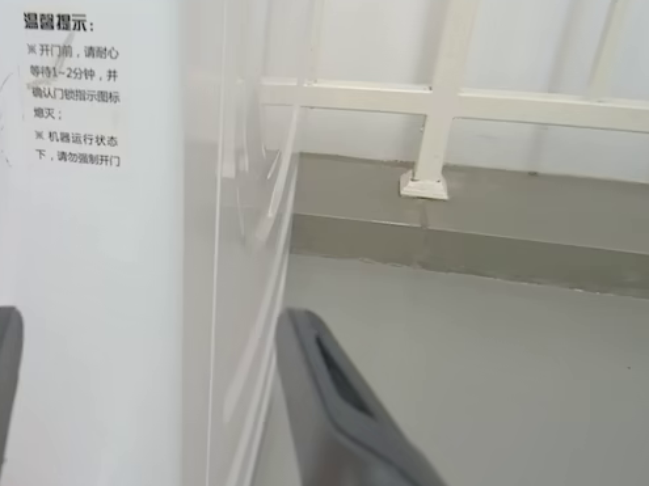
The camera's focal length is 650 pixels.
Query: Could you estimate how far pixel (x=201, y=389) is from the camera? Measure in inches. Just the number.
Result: 10.5
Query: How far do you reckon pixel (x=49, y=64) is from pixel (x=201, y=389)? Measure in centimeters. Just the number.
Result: 14.8
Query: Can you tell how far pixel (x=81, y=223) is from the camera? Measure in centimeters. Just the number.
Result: 20.6
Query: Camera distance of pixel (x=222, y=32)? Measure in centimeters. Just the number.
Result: 22.1
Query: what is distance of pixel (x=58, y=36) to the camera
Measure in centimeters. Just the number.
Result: 17.9
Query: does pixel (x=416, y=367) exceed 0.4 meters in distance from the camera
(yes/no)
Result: Yes
